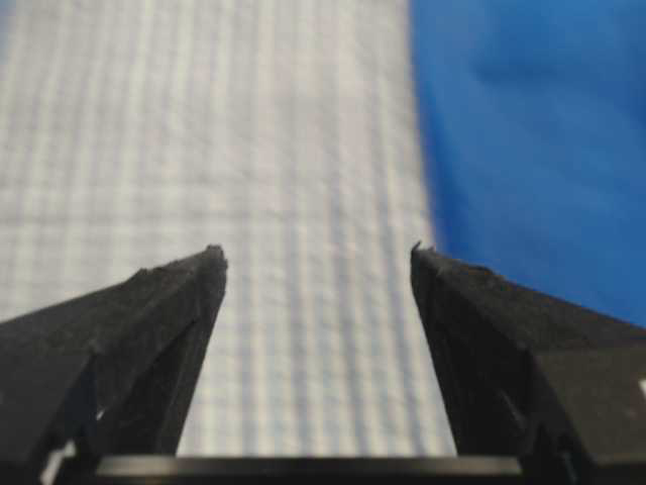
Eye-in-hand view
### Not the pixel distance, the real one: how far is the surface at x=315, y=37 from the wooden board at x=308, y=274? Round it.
not in frame

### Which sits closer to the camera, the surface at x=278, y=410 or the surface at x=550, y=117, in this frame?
the surface at x=278, y=410

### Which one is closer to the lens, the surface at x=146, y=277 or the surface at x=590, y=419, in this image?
the surface at x=590, y=419

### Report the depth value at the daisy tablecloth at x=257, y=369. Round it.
not in view

